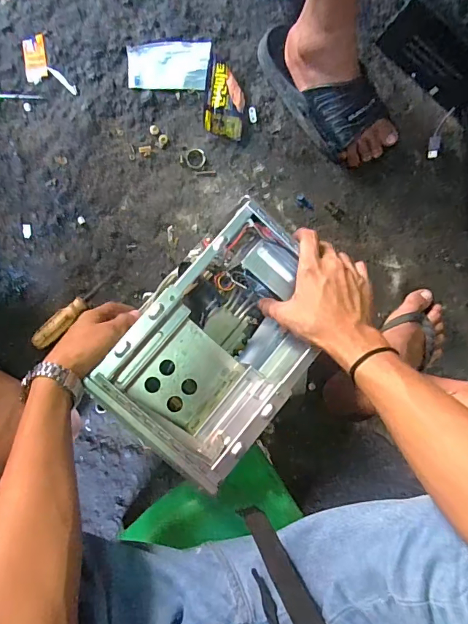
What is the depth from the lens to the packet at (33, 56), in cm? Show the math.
Edges: (32, 36), (38, 82)
Real size across the line of sight ≈ 7.3 cm
Size in pixels = sqrt((38 - 32)^2 + (82 - 36)^2) = 46 px
Focal length ≈ 410 px
Depth = focal length * real size / size in pixels = 410 * 7.3 / 46 = 65.1 cm
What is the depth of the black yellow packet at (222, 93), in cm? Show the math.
Edges: (225, 63), (219, 136)
Real size across the line of sight ≈ 11.8 cm
Size in pixels = sqrt((225 - 219)^2 + (136 - 63)^2) = 73 px
Depth = focal length * real size / size in pixels = 410 * 11.8 / 73 = 66.3 cm
